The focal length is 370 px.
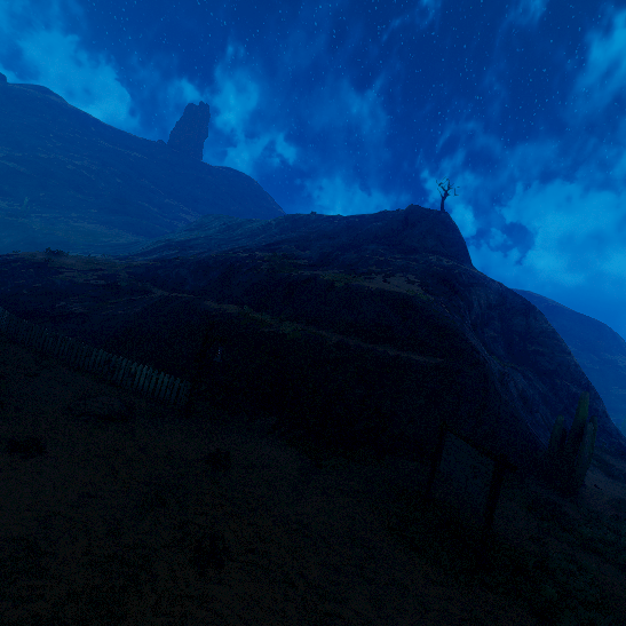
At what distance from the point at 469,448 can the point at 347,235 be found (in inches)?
1374

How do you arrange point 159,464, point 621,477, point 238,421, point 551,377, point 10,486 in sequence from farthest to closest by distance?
point 551,377 > point 621,477 > point 238,421 > point 159,464 > point 10,486

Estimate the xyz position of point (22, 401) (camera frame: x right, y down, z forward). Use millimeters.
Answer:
(-7689, 2332, 10051)

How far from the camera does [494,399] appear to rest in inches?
618

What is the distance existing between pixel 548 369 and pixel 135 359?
3075cm

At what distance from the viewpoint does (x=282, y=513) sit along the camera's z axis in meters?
7.54

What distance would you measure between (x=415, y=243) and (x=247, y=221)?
123 feet

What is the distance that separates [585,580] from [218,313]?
15.1m

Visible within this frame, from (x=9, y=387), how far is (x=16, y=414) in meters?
2.38

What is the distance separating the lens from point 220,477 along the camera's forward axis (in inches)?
330

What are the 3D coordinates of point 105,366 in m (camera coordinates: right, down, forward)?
(-7.41, 1.93, 13.49)

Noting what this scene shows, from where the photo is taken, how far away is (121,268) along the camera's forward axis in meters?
30.4

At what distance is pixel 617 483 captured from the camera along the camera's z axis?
63.8 feet

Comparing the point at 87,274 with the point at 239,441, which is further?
the point at 87,274

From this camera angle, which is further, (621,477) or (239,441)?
(621,477)

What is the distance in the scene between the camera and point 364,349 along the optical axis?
1521 cm

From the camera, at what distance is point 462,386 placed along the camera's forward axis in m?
15.4

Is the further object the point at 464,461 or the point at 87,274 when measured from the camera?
the point at 87,274

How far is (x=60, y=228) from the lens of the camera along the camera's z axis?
79719 mm

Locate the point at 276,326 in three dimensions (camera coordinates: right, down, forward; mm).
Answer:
(-1566, 592, 16172)

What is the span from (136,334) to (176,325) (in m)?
2.21

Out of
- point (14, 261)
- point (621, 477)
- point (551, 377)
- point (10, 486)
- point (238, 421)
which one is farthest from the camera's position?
point (551, 377)

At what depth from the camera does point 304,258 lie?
32.1m
